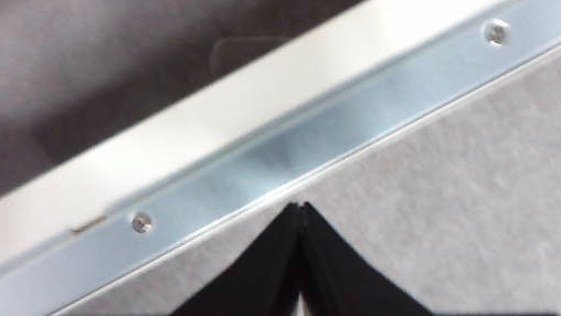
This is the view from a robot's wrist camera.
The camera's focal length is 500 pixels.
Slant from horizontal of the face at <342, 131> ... 7°
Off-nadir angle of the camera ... 13°
